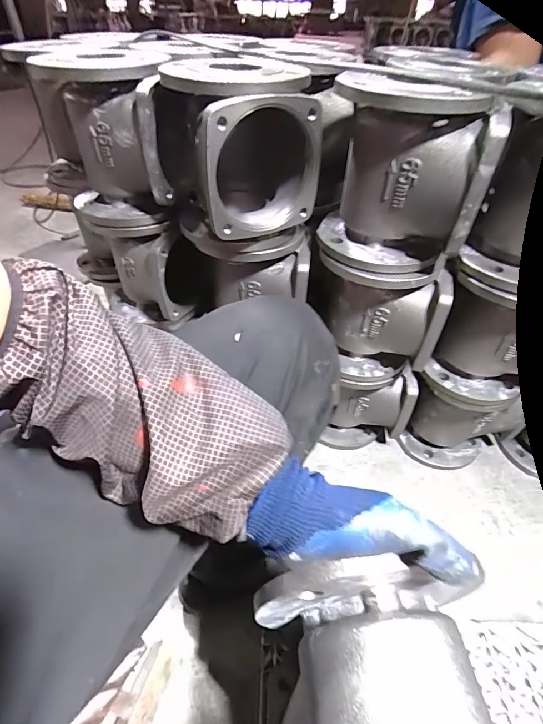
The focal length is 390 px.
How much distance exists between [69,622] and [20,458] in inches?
4.59

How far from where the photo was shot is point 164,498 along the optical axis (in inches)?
9.37

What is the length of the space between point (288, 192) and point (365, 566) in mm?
456

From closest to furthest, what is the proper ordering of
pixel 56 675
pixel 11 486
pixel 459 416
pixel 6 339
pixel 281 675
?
pixel 6 339, pixel 56 675, pixel 11 486, pixel 281 675, pixel 459 416

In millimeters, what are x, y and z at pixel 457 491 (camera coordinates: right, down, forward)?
(343, 238, 716)

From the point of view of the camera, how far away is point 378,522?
0.235 metres

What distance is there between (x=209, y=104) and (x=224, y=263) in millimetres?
266

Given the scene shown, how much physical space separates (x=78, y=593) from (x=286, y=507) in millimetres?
152

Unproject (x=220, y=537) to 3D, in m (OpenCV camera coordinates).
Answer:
(-0.032, 0.110, 0.242)

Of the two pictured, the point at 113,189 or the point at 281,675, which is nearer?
the point at 281,675

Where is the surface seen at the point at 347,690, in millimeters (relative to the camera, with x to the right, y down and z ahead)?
(47, 201, 238)

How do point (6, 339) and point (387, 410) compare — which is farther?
point (387, 410)

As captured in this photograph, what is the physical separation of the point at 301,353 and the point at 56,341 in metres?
0.167

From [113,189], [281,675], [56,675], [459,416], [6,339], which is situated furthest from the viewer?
[459,416]

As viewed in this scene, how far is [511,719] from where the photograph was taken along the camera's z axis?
348mm

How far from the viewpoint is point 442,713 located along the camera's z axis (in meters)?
0.226

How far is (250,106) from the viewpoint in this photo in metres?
0.401

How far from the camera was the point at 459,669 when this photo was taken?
0.241 meters

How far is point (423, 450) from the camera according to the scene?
76.4 cm

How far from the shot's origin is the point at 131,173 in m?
0.547

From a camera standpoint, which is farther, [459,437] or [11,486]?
[459,437]

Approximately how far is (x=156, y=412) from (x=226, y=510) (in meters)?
0.072

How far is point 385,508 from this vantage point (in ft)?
0.787
